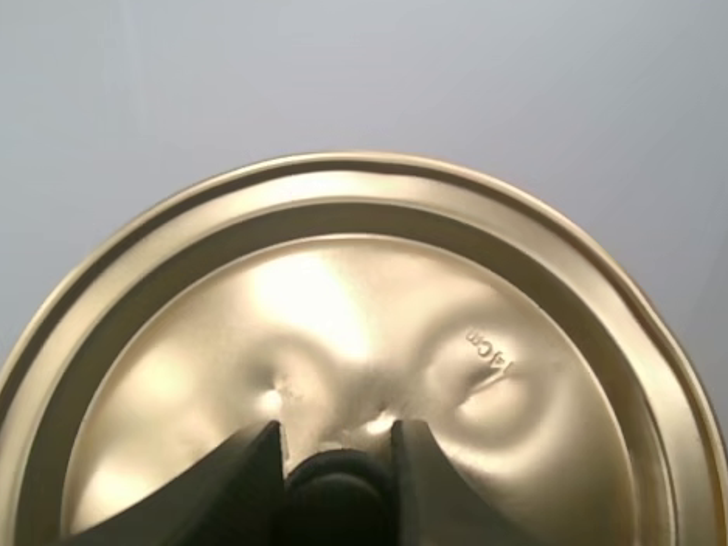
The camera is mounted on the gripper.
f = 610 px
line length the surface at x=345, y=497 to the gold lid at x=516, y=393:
5 cm
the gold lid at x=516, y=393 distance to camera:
14 cm
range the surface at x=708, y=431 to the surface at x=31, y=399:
16 cm
